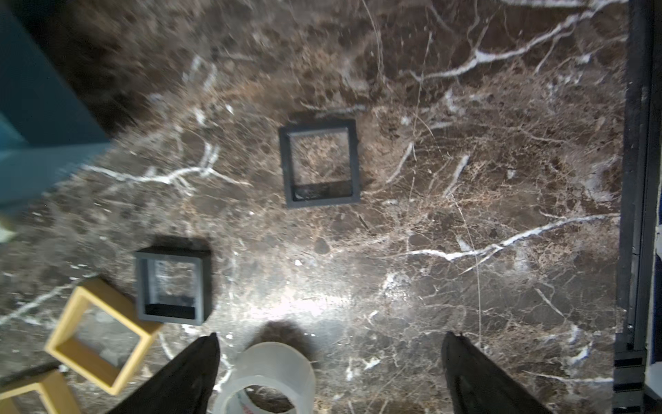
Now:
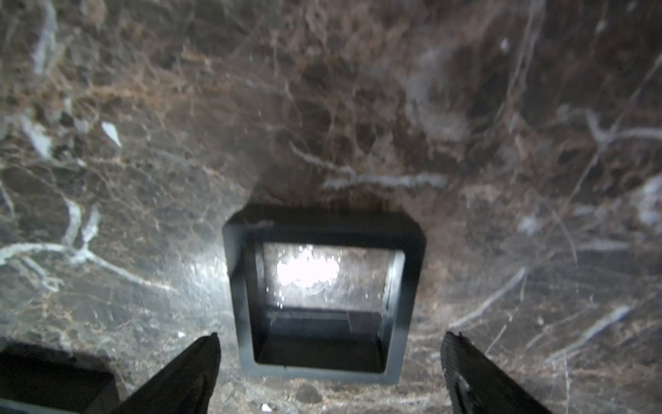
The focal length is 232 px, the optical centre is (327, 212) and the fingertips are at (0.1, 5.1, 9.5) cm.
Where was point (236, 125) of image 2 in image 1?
[279, 98]
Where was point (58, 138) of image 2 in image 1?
[207, 114]
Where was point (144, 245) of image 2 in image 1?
[238, 160]
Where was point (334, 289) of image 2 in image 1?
[327, 170]
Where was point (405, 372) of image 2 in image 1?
[371, 218]
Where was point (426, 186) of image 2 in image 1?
[357, 110]
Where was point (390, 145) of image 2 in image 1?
[339, 96]
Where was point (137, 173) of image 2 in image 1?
[238, 125]
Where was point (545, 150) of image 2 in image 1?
[400, 87]
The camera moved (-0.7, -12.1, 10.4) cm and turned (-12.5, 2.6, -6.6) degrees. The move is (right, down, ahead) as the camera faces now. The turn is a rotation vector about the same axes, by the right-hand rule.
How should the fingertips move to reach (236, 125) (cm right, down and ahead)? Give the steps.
Same point in image 1: (279, 98)
Lens distortion: small, but non-square pixels can throw off triangulation
Depth ~ 8.6 cm
Right of the camera ~ -3.4 cm
Down from the camera ~ -3.0 cm
From the fingertips = (right, down, depth) - fingertips = (-3.4, -3.0, 8.6) - (0.1, 5.1, 9.5) = (-3.5, -8.1, -0.9) cm
Between the fingers? no
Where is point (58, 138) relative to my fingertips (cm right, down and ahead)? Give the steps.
Same point in image 1: (207, 114)
Lens distortion: small
With the camera's turn undone = (207, 114) rotated by (12.5, -2.6, 6.6) degrees = (193, 26)
Shift in x = 193 - 58 = 135 px
Pixels from centre = 193 - 327 = -134 px
Depth = (focal length * move right - pixels from centre * move ahead) / shift = (232 * (-0.7) - (-134) * 10.4) / 135 = (-162.4 - (-1393.6)) / 135 = 1231.2 / 135 = 9.1 cm
Right of the camera = (x - centre x) * depth / focal length = (58 - 327) * 9.1 / 232 = -10.6 cm
Down from the camera = (y - centre y) * depth / focal length = (138 - 212) * 9.1 / 232 = -2.9 cm
From the fingertips = (right, down, depth) - fingertips = (-10.6, -2.9, 9.1) - (0.1, 5.1, 9.5) = (-10.7, -8.0, -0.4) cm
Between the fingers? no
